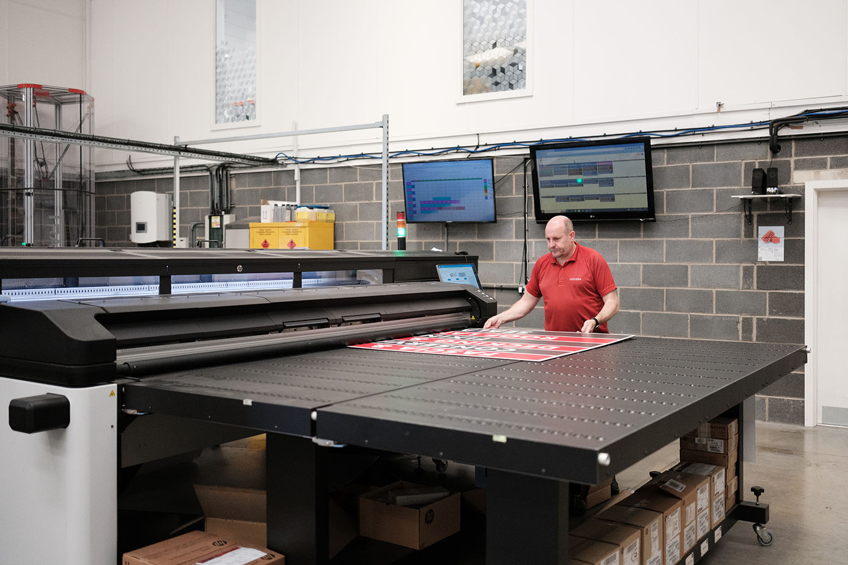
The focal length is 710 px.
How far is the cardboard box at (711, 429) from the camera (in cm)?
309.0
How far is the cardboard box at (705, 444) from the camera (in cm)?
311.1
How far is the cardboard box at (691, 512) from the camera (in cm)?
270.7
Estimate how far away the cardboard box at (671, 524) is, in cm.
253.7
